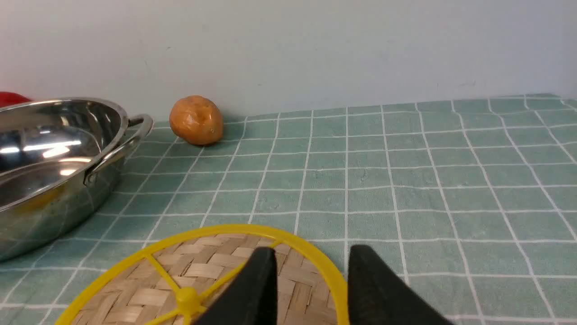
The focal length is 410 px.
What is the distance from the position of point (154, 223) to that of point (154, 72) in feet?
0.822

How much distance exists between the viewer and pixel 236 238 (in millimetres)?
349

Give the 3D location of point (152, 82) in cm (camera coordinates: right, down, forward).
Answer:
(-20.1, -12.1, 57.1)

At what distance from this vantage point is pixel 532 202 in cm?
35.2

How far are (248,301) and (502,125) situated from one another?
0.462 meters

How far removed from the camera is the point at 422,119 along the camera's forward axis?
0.505m

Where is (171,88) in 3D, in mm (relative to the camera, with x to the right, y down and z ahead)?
(-175, -113, 573)

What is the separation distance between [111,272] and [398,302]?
0.999 feet

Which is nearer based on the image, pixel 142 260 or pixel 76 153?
pixel 142 260

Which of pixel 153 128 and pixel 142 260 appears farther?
pixel 153 128

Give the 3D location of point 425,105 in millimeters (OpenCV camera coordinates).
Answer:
(167, -84, 534)

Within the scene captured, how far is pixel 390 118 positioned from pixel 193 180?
10.01 inches

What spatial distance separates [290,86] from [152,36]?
0.189 m

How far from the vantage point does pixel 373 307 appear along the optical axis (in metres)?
0.086

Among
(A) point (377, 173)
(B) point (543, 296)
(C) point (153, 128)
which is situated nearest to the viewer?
(B) point (543, 296)

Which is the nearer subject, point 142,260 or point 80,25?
point 142,260

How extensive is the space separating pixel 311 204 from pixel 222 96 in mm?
252

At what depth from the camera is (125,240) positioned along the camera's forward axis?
38.4 centimetres

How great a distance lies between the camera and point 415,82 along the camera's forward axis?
0.526m

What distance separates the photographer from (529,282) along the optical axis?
0.285 metres

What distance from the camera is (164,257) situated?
1.106ft

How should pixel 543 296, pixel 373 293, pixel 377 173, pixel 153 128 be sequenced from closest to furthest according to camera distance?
pixel 373 293, pixel 543 296, pixel 377 173, pixel 153 128

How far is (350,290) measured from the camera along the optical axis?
11.0 centimetres
